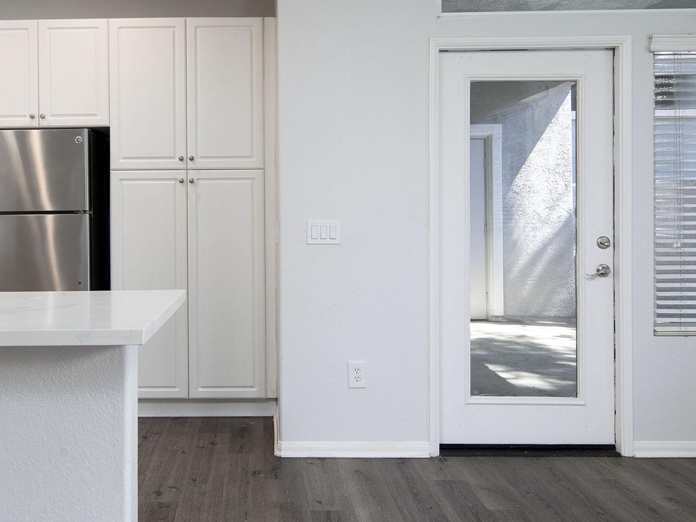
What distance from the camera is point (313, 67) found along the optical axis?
3263mm

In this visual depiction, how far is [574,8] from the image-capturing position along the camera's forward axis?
3.46m

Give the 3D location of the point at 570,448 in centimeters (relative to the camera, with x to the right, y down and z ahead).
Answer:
(104, 89, 362)

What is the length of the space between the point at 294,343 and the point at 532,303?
116cm

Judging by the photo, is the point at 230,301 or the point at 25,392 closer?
the point at 25,392

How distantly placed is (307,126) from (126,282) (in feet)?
4.62

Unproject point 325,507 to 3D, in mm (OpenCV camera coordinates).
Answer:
(-104, 960, 2796)

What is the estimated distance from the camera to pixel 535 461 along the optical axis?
343cm

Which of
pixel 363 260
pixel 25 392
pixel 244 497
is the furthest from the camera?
pixel 363 260

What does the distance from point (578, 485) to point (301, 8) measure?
2.44 meters

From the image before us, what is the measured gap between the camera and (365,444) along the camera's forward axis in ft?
11.1

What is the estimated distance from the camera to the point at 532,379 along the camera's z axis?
3.56 m

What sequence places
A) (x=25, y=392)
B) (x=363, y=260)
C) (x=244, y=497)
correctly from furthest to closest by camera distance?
(x=363, y=260) → (x=244, y=497) → (x=25, y=392)

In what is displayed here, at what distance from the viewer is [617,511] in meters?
2.90

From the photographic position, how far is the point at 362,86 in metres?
3.30

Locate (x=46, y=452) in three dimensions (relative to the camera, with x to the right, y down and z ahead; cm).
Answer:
(-71, 45, 156)

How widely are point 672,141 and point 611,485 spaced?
1.61m

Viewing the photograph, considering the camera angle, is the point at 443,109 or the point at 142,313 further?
the point at 443,109

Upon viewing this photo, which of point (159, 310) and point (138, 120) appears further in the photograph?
point (138, 120)

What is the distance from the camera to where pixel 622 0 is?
3477 millimetres

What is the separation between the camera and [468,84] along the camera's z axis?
3.41m

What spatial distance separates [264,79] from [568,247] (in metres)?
1.82

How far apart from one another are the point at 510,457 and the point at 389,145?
1.58 metres
